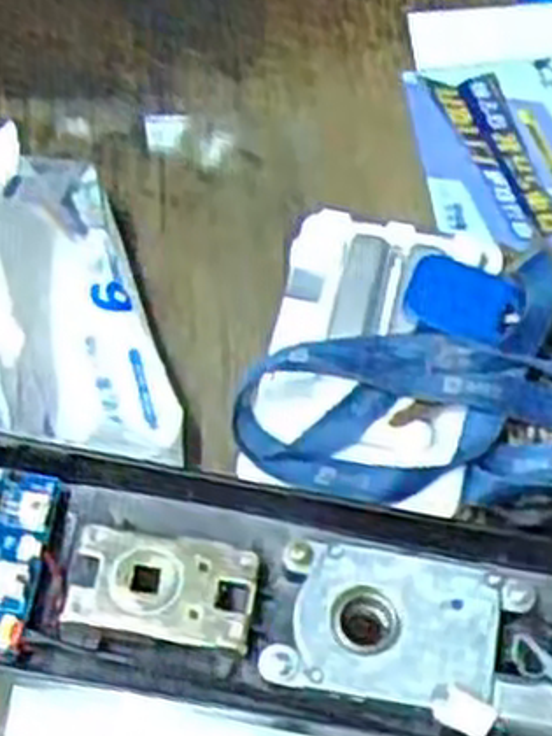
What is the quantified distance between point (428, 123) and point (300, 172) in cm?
5.9

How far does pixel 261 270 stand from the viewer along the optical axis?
536mm

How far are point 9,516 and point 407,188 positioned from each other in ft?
0.778

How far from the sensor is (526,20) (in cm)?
60.2

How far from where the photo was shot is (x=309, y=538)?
409 mm

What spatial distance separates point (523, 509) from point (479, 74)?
8.62 inches

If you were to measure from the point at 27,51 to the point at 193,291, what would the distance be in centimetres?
14.9

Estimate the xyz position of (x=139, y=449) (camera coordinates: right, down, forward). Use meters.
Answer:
(-0.047, 0.029, 0.453)

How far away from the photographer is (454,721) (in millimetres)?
372

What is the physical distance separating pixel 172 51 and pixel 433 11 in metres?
0.116

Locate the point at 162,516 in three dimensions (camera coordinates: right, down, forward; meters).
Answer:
(-0.036, 0.047, 0.416)

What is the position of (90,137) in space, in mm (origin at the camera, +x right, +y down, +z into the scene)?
(-77, -95, 575)

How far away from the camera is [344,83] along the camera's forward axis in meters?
0.584

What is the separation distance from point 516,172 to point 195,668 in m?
0.266

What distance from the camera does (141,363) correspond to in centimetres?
47.9

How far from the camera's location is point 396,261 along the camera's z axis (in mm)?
503

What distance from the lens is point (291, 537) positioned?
1.360 ft

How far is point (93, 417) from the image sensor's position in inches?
18.22
